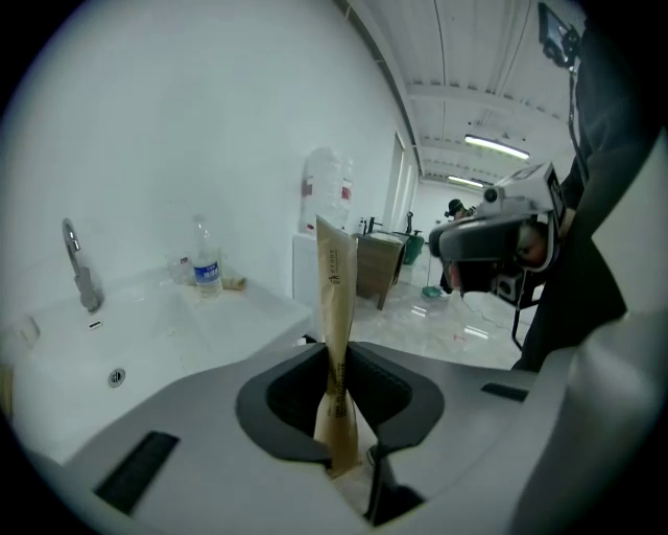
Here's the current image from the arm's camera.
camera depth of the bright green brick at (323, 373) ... can't see any bright green brick
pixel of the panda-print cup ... panda-print cup not visible
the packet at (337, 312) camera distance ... 4 inches
